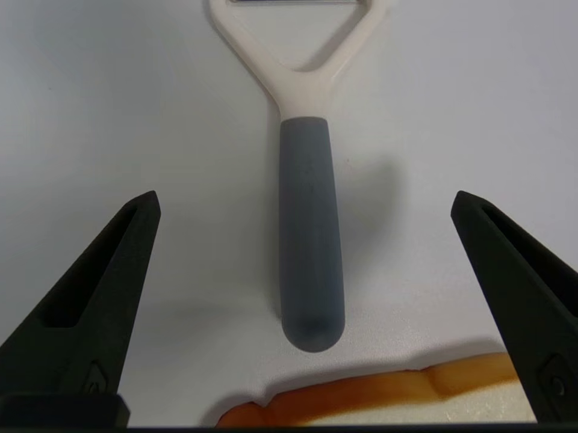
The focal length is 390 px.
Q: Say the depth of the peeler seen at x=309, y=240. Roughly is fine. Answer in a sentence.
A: The camera is separated from the peeler seen at x=309, y=240 by 14 cm.
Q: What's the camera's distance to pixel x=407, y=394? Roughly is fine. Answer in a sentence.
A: The z-distance from the camera to pixel x=407, y=394 is 15 cm.
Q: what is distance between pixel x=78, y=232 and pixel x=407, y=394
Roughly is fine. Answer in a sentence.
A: As the crow flies, pixel x=78, y=232 to pixel x=407, y=394 is 14 cm.
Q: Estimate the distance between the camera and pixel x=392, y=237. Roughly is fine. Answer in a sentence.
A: The distance from the camera to pixel x=392, y=237 comes out to 16 cm.
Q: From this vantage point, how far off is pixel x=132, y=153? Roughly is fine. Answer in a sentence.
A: Pixel x=132, y=153 appears at a camera distance of 15 cm.
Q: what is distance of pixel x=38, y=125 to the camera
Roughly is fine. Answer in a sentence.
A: Pixel x=38, y=125 has a depth from the camera of 15 cm.
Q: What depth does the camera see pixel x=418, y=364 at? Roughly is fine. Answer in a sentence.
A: Pixel x=418, y=364 has a depth from the camera of 16 cm.
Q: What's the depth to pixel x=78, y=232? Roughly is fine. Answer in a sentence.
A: The distance between the lens and pixel x=78, y=232 is 15 cm.
